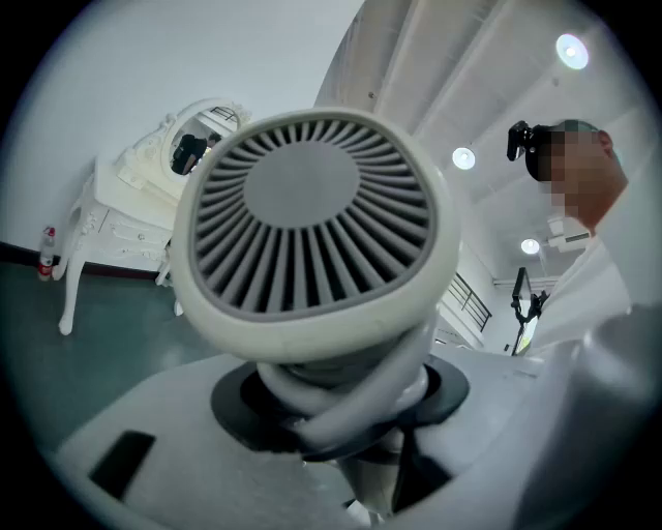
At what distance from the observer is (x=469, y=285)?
12.930 ft

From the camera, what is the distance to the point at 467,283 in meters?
3.95

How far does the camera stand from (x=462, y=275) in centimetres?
397.8
